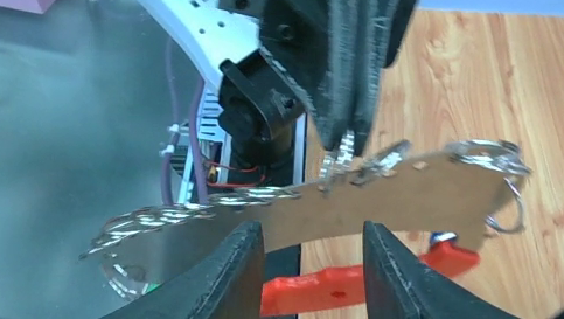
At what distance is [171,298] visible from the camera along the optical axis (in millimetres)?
91

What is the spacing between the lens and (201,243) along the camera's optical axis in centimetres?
18.1

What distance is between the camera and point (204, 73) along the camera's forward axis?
461mm

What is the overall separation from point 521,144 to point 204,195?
0.366m

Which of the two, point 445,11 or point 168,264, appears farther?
point 445,11

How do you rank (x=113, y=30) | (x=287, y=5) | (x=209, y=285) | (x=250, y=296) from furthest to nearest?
(x=113, y=30) → (x=287, y=5) → (x=250, y=296) → (x=209, y=285)

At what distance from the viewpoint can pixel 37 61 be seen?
2.132 feet

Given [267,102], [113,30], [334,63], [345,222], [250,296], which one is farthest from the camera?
[113,30]

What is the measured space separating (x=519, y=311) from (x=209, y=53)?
377 mm

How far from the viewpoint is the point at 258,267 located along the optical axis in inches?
5.36

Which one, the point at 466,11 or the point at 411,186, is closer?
the point at 411,186

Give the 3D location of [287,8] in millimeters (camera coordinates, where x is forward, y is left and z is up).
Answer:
(194, -3, 57)

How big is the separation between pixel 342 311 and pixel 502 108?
32.3cm

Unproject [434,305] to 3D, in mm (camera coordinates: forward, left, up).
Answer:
(82, -26, -25)

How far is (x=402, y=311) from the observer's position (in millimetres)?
83

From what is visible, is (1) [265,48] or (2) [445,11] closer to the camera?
(1) [265,48]

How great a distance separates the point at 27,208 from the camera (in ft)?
1.764

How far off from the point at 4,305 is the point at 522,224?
1.691 feet

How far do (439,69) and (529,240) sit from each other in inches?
9.63

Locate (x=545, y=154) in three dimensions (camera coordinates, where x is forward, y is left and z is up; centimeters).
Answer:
(55.9, -30.6, 0.5)

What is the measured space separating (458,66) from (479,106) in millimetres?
69

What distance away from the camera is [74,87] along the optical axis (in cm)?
62.7

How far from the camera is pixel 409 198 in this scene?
0.166 m
